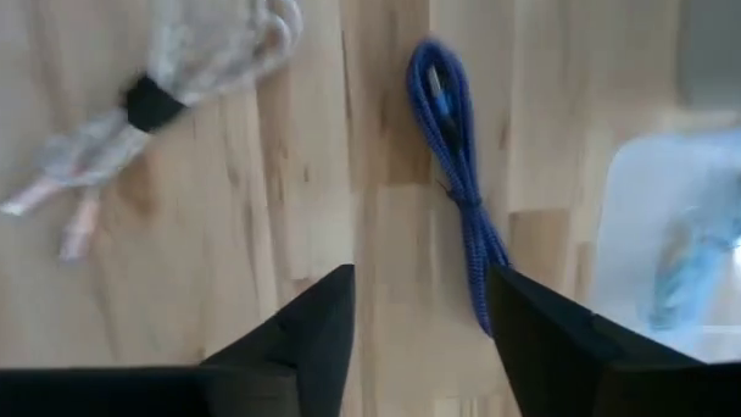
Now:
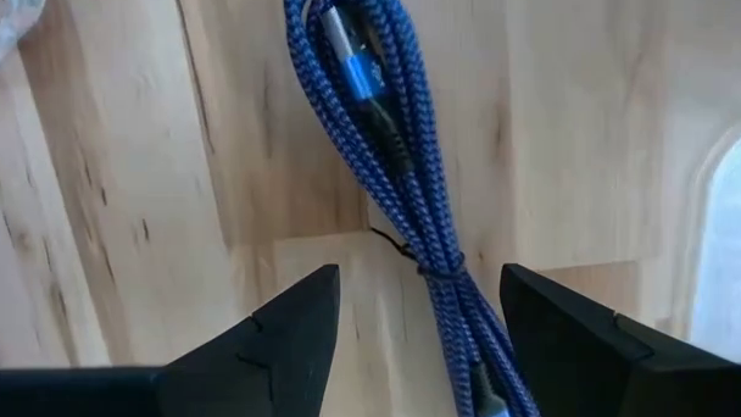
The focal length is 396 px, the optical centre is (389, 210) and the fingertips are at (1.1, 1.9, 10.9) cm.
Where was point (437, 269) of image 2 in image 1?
[470, 203]
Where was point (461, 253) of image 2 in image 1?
[481, 196]
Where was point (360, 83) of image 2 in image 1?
[442, 105]
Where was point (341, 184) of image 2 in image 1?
[419, 157]
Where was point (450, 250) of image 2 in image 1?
[476, 193]
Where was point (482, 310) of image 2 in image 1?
[490, 228]
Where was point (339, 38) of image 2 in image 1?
[435, 83]
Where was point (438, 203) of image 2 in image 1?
[473, 167]
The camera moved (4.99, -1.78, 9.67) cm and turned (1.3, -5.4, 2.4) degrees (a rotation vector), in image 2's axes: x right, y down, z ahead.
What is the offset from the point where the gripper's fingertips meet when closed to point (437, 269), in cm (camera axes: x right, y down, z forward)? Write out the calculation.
Match in image 1: (470, 203)
Lens distortion: small
Without the rotation = (470, 203) rotated by (-1.3, 5.4, -2.4) degrees = (510, 208)
Shift in x = 510 - 437 = 73 px
Pixels from centre = 510 - 389 = 121 px
Depth = (focal length * move right - pixels from centre * move ahead) / shift = (396 * 4.99 - 121 * 9.67) / 73 = (1976.04 - 1170.07) / 73 = 805.97 / 73 = 11.0 cm
Right of the camera = (x - centre x) * depth / focal length = (437 - 389) * 11.0 / 396 = 1.3 cm
Down from the camera = (y - centre y) * depth / focal length = (269 - 210) * 11.0 / 396 = 1.6 cm
Offset = (right, down, depth) - fingertips = (1.3, 1.6, 11.0) - (1.1, 1.9, 10.9) = (0.2, -0.3, 0.1) cm
If I closed now, would that point be between the fingertips? yes
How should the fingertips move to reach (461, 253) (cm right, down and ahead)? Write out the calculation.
Match in image 1: (481, 196)
Lens distortion: small
Without the rotation = (481, 196) rotated by (-1.3, 5.4, -2.4) degrees = (521, 200)
Shift in x = 521 - 461 = 60 px
Pixels from centre = 521 - 389 = 132 px
Depth = (focal length * move right - pixels from centre * move ahead) / shift = (396 * 4.99 - 132 * 9.67) / 60 = (1976.04 - 1276.44) / 60 = 699.6 / 60 = 11.7 cm
Right of the camera = (x - centre x) * depth / focal length = (461 - 389) * 11.7 / 396 = 2.1 cm
Down from the camera = (y - centre y) * depth / focal length = (253 - 210) * 11.7 / 396 = 1.3 cm
Offset = (right, down, depth) - fingertips = (2.1, 1.3, 11.7) - (1.1, 1.9, 10.9) = (1.0, -0.6, 0.8) cm
If I closed now, would that point be between the fingertips? maybe
